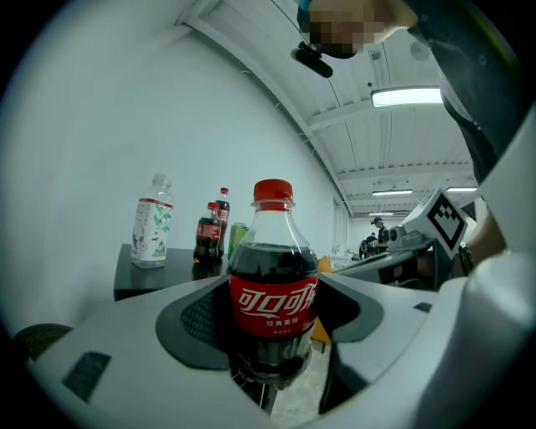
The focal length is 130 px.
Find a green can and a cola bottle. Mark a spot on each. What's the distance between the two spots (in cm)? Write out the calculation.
Green can: at (239, 230), depth ≈ 32.5 cm
Cola bottle: at (274, 264), depth ≈ 7.7 cm
Difference across the image ≈ 8.5 cm
Depth difference = 32.5 - 7.7 = 24.8 cm
Distance = √(difference across the image² + depth difference²) = √(8.5² + 24.8²) = 26.2 cm
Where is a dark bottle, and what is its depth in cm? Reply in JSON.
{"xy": [222, 201], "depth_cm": 41.3}
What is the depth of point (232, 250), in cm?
31.5
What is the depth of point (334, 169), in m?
2.852
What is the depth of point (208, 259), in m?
0.285
